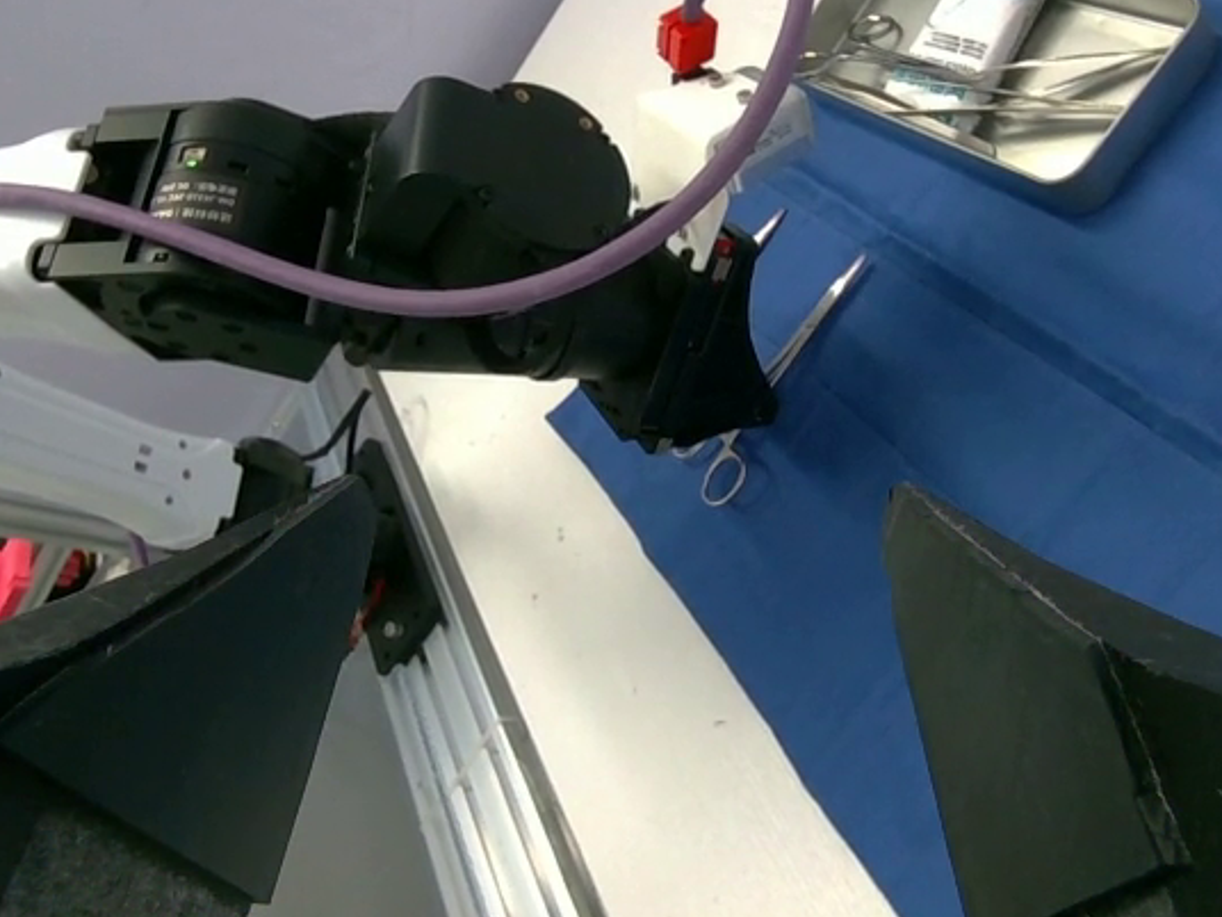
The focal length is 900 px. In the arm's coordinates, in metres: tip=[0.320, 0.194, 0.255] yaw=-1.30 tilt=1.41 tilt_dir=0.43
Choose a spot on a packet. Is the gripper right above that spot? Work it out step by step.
Packet: at (979, 17)
Going straight down, the gripper lands at: (1130, 675)
Gap right in the picture ≈ 0.009 m, after correcting for the viewing angle (in raw pixels, the point is left of the landing spot)
Gap up in the picture ≈ 0.287 m
Picture right, in the arm's axes = (cos(yaw), sin(yaw)) = (cos(-1.30), sin(-1.30)) = (0.267, -0.964)
Picture up, in the arm's axes = (-sin(yaw), cos(yaw)) = (0.964, 0.267)
Move = gap right · picture right + gap up · picture up = 0.009 · (0.267, -0.964) + 0.287 · (0.964, 0.267) = (0.279, 0.068) m
New position = tip + move = (0.320, 0.194) + (0.279, 0.068) = (0.599, 0.262) m
Length of the move = √(0.279² + 0.068²) = 0.287 m
Lined up (within 0.02 m)? 0.287 ≥ 0.02, so no
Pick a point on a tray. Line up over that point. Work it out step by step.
Tray: at (1115, 163)
Going straight down, the gripper lands at: (1130, 675)
Gap right in the picture ≈ 0.043 m
Gap up in the picture ≈ 0.189 m
Picture right, in the arm's axes = (cos(yaw), sin(yaw)) = (cos(-1.30), sin(-1.30)) = (0.267, -0.964)
Picture up, in the arm's axes = (-sin(yaw), cos(yaw)) = (0.964, 0.267)
Move = gap right · picture right + gap up · picture up = 0.043 · (0.267, -0.964) + 0.189 · (0.964, 0.267) = (0.194, 0.009) m
New position = tip + move = (0.320, 0.194) + (0.194, 0.009) = (0.514, 0.203) m
Length of the move = √(0.194² + 0.009²) = 0.194 m
Lined up before moving (within 0.02 m)? 0.194 ≥ 0.02, so no
